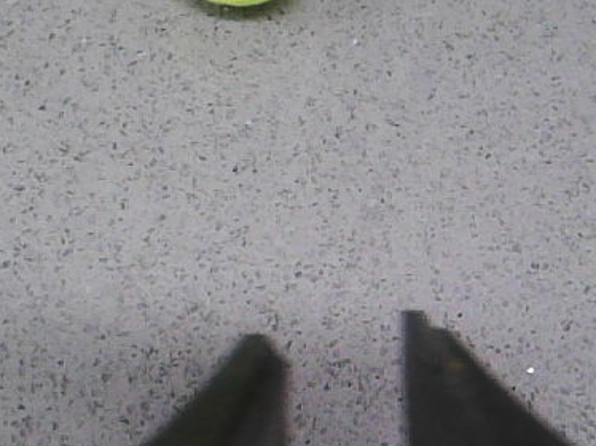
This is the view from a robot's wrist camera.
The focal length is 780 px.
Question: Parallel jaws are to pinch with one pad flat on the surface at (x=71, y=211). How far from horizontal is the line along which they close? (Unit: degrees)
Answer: 90

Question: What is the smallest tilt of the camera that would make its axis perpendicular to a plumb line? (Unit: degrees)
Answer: 65

